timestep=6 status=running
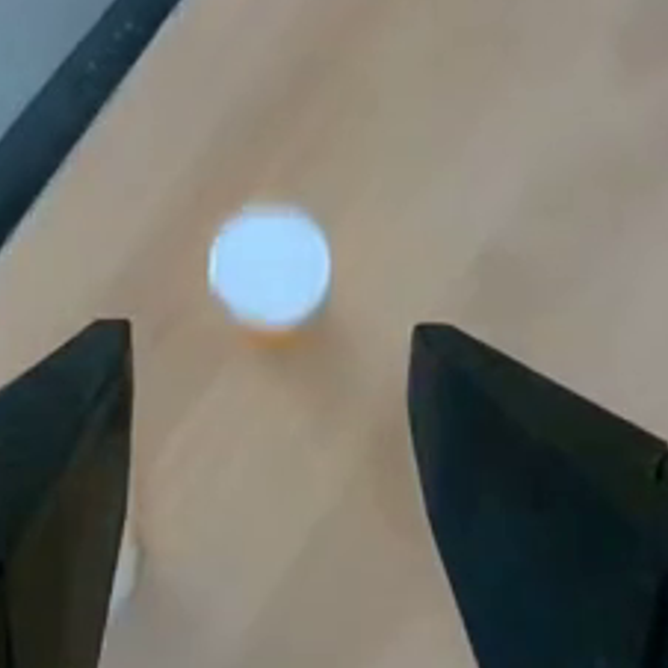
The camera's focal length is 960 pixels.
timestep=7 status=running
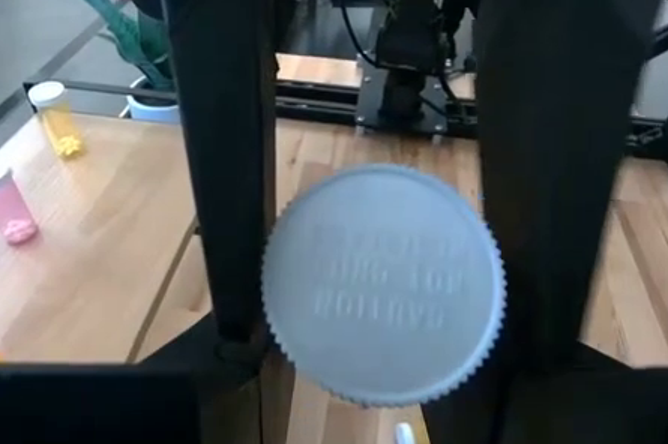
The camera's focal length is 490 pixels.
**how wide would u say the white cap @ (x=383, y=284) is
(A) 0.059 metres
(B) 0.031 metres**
B

